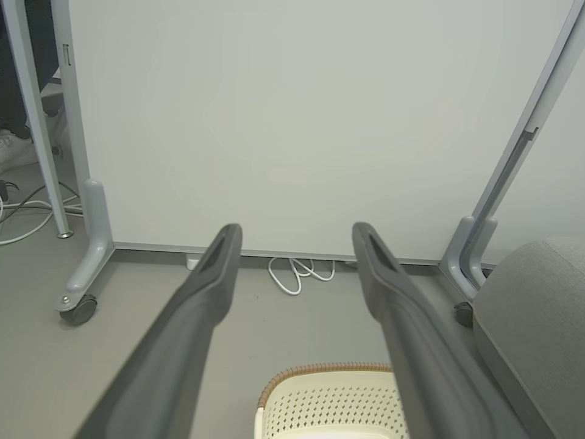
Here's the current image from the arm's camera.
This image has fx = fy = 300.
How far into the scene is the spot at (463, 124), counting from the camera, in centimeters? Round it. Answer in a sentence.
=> I'd say 66 centimeters.
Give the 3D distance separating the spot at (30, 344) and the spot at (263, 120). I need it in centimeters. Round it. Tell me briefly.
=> Close to 63 centimeters.
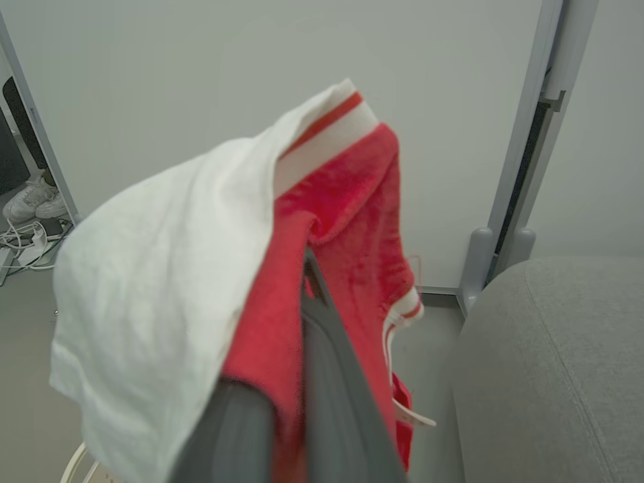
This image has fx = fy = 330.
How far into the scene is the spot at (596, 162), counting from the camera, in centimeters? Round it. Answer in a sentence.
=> I'd say 60 centimeters.
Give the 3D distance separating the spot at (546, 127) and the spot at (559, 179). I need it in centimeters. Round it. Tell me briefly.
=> Close to 10 centimeters.
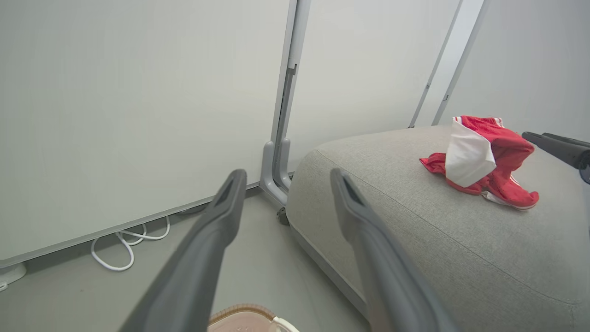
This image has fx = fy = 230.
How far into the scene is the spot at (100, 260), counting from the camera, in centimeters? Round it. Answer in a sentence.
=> I'd say 54 centimeters.
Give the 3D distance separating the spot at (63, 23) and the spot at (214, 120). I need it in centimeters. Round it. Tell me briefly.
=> Close to 34 centimeters.
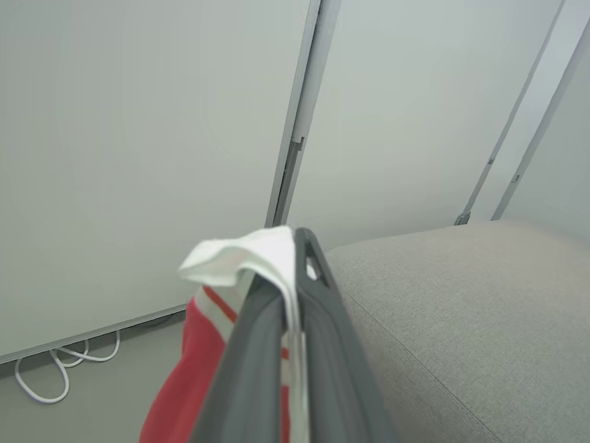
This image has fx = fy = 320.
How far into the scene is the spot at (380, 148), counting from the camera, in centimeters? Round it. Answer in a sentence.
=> I'd say 93 centimeters.
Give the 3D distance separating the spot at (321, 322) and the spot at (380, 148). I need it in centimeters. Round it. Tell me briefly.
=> Close to 93 centimeters.
